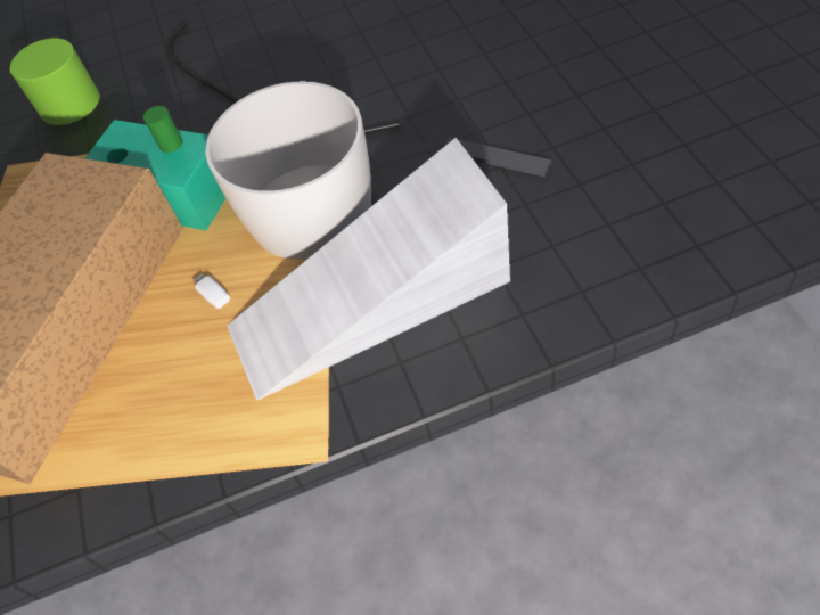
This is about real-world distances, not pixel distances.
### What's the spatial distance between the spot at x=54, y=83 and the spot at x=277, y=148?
8.3 inches.

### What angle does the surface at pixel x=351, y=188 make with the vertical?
3 degrees.

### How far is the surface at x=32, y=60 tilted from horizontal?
0 degrees.

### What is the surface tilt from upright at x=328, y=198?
2 degrees.

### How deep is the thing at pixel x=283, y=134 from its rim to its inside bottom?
2.8 inches.

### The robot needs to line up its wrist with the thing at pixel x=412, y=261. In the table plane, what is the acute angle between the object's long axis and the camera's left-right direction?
25 degrees.

